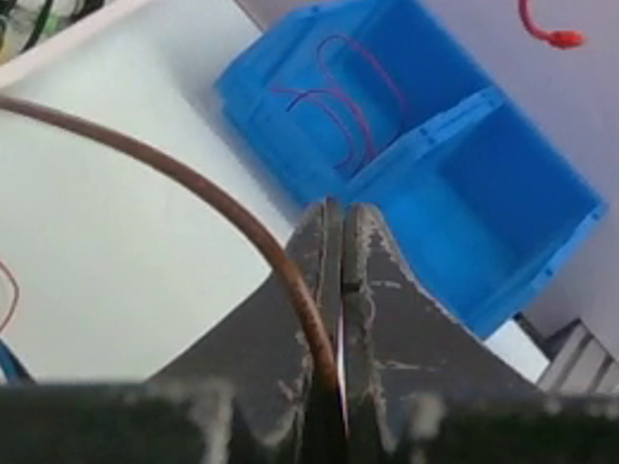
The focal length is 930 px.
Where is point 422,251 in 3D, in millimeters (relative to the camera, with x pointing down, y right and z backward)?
(16, 104, -861)

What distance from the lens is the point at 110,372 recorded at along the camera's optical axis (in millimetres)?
604

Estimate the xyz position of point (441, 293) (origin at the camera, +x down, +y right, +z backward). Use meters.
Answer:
(0.054, 0.119, -0.842)

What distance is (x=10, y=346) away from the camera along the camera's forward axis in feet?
1.869

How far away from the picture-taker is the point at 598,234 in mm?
900

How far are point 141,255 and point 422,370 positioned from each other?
0.597 m

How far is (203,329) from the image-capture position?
663 millimetres

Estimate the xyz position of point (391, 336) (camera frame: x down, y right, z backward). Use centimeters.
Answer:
(1.0, 0.8, -9.1)

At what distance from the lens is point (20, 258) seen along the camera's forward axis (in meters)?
0.608

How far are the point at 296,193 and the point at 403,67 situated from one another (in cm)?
22.8

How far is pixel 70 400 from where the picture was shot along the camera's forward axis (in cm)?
3.6

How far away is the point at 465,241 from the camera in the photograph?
0.911 metres

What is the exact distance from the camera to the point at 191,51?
83.5cm

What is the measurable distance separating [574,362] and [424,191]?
8.54 inches

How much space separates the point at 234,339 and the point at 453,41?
2.751ft

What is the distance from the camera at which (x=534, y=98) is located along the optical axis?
34.83 inches

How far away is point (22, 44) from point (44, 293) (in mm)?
213

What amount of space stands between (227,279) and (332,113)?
26.7 cm
